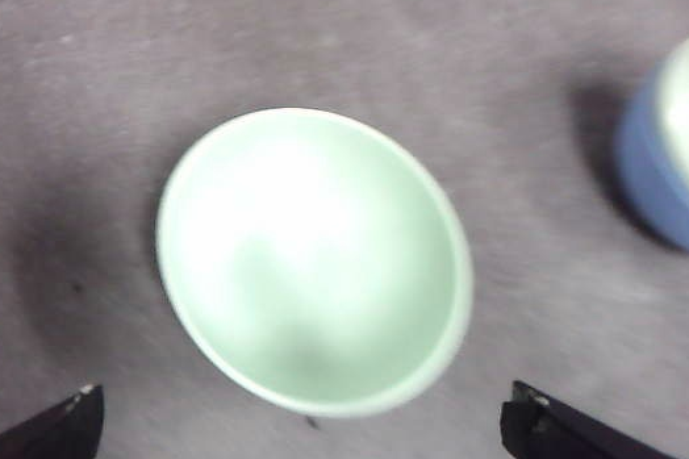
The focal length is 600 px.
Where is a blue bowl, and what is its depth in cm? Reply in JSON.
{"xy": [655, 179], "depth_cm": 34.5}
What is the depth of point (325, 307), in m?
0.305
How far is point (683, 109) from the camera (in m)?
0.407
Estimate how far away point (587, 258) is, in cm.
36.8
